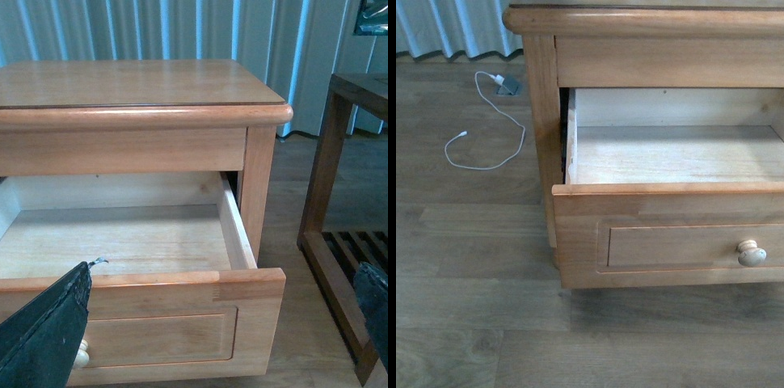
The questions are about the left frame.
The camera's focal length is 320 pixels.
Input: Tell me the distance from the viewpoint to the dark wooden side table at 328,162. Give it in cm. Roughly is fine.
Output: The depth is 77 cm.
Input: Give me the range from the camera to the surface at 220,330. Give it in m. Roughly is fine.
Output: About 0.29 m.
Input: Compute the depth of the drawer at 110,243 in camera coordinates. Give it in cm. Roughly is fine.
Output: Roughly 47 cm.
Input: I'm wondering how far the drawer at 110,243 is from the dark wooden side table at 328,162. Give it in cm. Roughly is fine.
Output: About 56 cm, straight-line.
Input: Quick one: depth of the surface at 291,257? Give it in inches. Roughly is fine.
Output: Maybe 34 in.
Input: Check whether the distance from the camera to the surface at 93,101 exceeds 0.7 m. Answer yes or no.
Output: No
